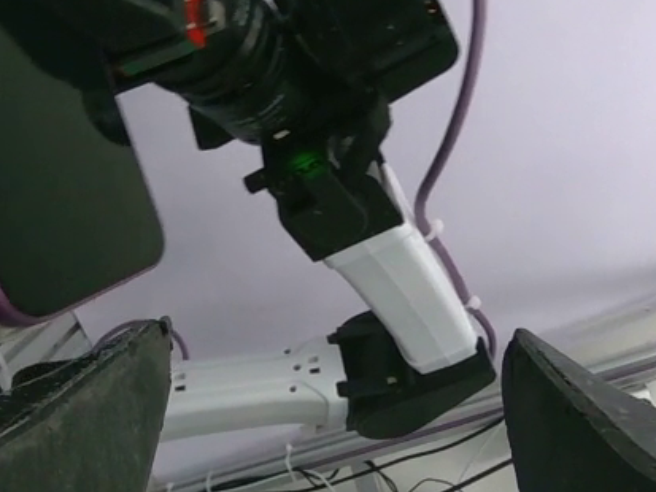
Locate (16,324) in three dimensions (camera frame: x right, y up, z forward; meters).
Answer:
(-0.069, -0.017, 0.154)

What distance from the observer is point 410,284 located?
42.6cm

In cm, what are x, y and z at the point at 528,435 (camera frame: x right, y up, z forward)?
(3.7, -3.5, 12.3)

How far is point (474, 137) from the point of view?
79.2 cm

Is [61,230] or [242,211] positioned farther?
[242,211]

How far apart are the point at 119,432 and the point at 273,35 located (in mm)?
207

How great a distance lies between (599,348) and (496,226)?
0.783ft

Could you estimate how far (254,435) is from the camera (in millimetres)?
881

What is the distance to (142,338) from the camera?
13.4cm

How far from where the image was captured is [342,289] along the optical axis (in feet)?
2.66

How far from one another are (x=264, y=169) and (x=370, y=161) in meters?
0.05

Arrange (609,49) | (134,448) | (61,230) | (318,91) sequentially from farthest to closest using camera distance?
(609,49) → (318,91) → (61,230) → (134,448)

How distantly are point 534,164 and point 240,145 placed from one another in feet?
1.13

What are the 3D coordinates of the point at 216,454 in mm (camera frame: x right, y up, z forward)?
(-142, -270, 888)

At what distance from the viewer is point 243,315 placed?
2.722ft

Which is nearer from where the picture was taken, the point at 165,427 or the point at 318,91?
the point at 318,91

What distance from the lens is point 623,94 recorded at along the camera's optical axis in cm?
78.6

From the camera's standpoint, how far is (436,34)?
298mm

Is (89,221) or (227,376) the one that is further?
(227,376)

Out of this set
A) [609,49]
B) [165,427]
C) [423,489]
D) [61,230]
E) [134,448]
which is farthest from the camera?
[423,489]

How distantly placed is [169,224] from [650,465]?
2.491 feet

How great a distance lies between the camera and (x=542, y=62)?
2.514 feet

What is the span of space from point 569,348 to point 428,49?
2.271ft
